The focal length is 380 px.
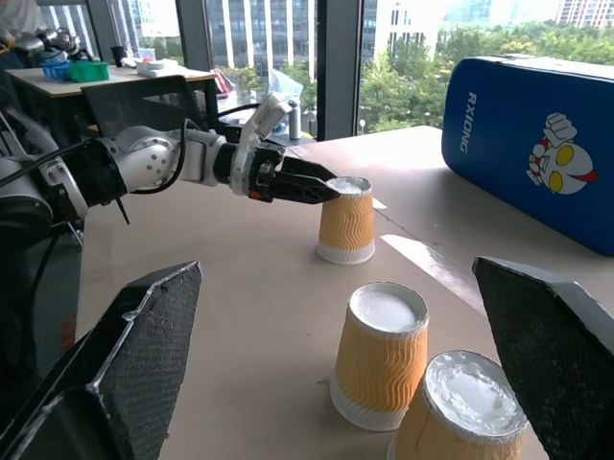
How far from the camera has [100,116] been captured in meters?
1.249

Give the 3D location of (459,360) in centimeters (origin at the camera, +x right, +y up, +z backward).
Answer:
(9.1, -7.5, -21.7)

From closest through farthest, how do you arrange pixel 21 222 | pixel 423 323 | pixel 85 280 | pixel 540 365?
pixel 540 365
pixel 423 323
pixel 21 222
pixel 85 280

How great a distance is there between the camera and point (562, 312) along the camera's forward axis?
0.068 m

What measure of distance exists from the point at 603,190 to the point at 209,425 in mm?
469

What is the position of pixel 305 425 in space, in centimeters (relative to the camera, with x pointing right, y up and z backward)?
(0.3, -13.8, -26.7)

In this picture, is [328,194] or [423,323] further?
[328,194]

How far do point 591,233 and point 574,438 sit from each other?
481mm

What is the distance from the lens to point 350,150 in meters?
0.768

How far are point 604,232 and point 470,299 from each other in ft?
0.647

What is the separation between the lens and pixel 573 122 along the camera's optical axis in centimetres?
43.3

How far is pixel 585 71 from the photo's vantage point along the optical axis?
43.3cm

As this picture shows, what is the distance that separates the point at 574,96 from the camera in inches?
16.83

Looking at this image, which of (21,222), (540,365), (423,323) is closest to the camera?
(540,365)

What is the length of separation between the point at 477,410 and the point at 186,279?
0.177 metres

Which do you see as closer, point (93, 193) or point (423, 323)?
point (423, 323)

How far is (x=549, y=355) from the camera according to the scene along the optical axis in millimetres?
71

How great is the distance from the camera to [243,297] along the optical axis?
0.389 metres

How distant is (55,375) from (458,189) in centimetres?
61.6

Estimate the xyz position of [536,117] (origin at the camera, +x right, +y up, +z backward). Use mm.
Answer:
(298, 143, -475)

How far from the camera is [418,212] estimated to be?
0.534 meters

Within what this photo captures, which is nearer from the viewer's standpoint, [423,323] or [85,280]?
[423,323]
